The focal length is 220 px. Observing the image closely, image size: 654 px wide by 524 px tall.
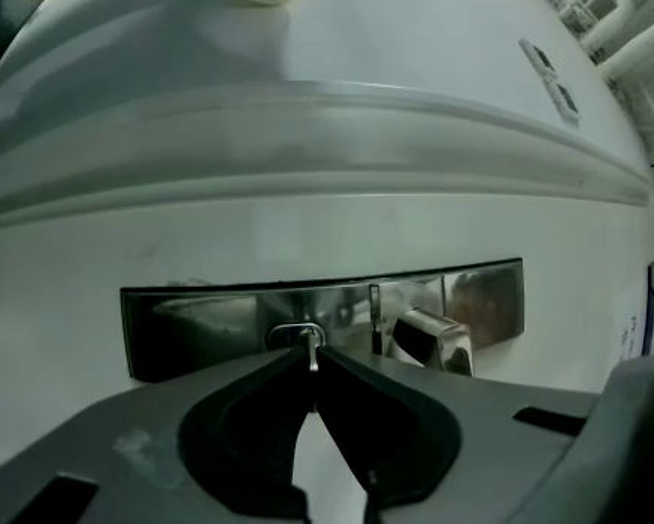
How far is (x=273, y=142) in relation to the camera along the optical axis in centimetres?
15.2

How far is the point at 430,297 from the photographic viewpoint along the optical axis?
14.6 centimetres

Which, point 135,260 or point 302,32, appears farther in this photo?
point 302,32

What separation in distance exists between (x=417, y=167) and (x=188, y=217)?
17.8 cm

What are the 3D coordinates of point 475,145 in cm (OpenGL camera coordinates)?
(14.4, 10.7, -17.9)

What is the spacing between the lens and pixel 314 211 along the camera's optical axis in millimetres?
149

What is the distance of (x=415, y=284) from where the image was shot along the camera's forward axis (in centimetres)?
14.5

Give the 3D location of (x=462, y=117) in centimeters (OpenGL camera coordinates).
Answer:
(13.7, 13.8, -18.0)

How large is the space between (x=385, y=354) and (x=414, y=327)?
0.082 feet

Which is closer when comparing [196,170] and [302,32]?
[196,170]

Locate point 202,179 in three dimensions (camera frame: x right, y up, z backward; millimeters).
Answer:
(-91, 59, -142)

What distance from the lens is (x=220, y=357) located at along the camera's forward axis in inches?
5.04

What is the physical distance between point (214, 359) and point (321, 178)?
14.2cm

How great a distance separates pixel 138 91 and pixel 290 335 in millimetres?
274

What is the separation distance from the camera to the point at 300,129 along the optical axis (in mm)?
156

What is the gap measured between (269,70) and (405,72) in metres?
0.140

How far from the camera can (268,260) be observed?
0.141 meters

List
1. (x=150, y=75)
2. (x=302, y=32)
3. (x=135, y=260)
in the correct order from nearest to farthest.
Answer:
(x=135, y=260)
(x=150, y=75)
(x=302, y=32)

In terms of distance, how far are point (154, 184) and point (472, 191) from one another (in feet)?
0.848

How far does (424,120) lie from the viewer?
0.173m

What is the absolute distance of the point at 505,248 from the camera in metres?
0.170

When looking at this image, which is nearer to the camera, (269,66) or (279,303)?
(279,303)

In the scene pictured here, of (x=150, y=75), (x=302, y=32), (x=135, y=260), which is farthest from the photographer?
(x=302, y=32)
